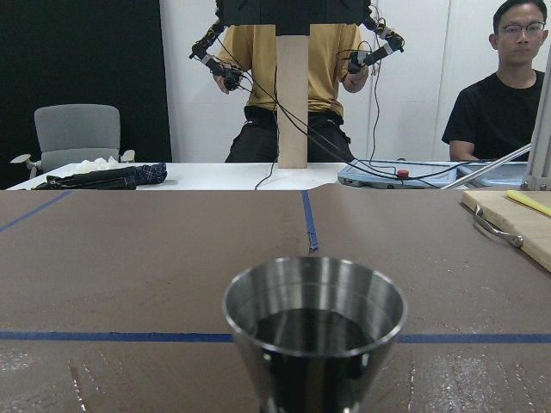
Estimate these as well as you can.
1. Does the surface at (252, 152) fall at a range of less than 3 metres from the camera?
yes
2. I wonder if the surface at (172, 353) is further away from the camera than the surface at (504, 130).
no
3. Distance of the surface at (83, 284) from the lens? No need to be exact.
0.4 metres
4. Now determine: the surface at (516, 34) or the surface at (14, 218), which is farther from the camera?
the surface at (516, 34)
